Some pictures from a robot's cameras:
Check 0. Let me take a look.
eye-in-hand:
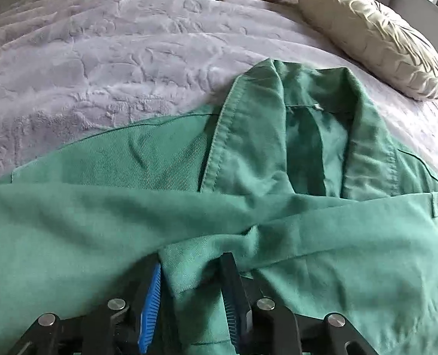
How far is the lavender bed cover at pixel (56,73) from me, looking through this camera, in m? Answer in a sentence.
It's 0.164 m away.
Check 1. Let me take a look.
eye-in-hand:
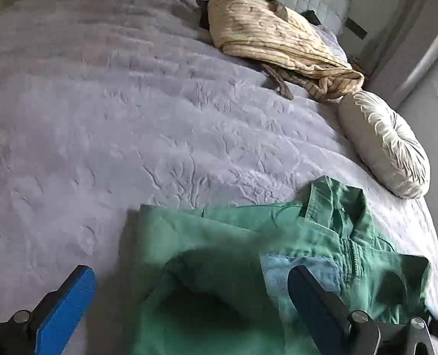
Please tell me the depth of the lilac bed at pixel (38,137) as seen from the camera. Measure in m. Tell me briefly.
0.193 m or so.
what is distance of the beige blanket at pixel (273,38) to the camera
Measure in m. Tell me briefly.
Estimated at 0.535 m.
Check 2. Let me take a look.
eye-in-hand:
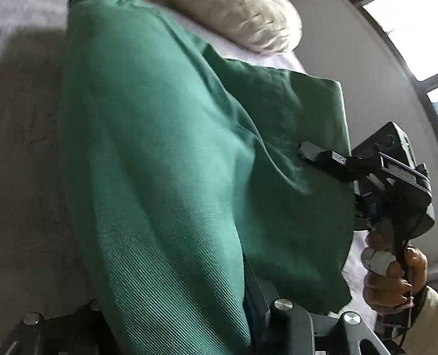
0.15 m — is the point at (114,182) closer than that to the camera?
yes
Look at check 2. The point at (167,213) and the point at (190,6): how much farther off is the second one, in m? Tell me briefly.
0.257 m farther.
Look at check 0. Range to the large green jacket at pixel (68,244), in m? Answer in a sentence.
The camera is 0.096 m from the large green jacket at pixel (68,244).
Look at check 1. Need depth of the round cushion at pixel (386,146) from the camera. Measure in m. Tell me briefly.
About 0.451 m.
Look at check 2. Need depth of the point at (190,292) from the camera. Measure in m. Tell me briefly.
0.069 m.
